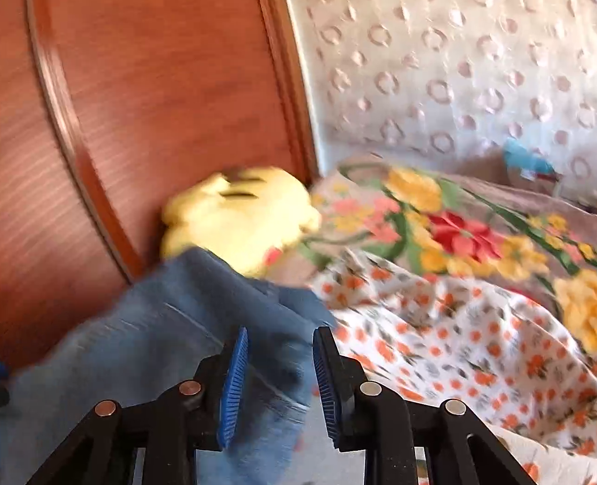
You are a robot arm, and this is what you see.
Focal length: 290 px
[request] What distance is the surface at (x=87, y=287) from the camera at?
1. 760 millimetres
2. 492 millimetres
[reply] 2.
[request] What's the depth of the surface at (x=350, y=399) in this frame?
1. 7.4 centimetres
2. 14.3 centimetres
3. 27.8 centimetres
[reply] 1.
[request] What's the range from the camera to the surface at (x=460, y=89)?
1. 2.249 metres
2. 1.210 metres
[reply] 2.
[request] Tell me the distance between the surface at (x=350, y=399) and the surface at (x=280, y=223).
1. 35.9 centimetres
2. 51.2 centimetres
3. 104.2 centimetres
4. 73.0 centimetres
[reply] 2.
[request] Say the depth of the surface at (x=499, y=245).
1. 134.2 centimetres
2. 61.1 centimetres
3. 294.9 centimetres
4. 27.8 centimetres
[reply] 2.
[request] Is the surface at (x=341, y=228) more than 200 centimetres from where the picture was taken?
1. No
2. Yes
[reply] 1.
